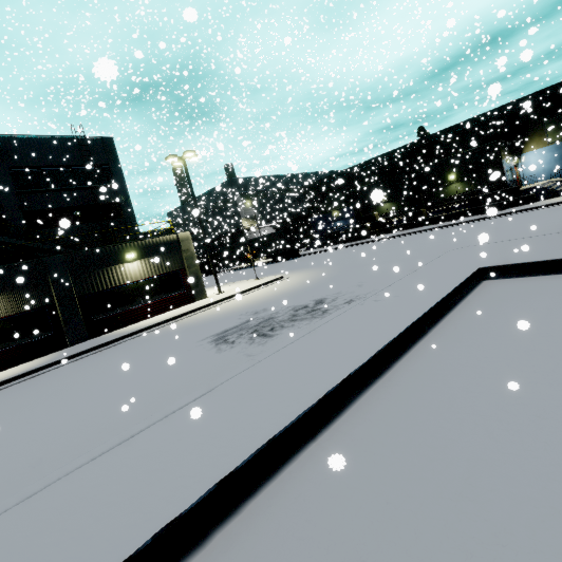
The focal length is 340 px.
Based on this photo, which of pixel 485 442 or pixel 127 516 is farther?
pixel 485 442

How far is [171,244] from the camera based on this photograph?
22.8m

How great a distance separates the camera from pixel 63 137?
2567 cm

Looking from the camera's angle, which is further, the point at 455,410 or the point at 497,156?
the point at 497,156

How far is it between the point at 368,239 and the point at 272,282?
19880 millimetres

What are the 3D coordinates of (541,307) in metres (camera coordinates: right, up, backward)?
(6.04, -0.60, -8.13)

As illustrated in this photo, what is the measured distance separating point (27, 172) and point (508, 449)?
101 feet

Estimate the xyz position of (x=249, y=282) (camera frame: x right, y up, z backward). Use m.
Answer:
(-2.47, -0.06, -26.40)

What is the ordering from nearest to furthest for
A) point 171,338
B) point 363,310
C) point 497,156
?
point 363,310 → point 171,338 → point 497,156

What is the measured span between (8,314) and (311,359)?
16.9 m

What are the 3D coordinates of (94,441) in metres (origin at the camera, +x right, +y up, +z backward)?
(-3.68, -3.13, -6.72)

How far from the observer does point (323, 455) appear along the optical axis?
16.1 ft

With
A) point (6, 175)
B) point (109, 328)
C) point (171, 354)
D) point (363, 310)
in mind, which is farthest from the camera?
point (6, 175)

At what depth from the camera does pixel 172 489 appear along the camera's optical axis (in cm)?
424

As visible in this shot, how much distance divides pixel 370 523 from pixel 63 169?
100 ft

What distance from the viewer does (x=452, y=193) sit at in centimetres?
3650

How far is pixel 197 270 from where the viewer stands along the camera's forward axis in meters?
23.7

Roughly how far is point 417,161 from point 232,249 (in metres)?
28.6

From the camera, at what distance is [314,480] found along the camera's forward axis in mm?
4490

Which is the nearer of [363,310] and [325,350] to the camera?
[325,350]

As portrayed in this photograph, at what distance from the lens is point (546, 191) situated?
97.8ft

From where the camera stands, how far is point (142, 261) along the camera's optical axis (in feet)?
69.8

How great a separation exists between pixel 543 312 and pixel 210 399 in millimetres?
7530
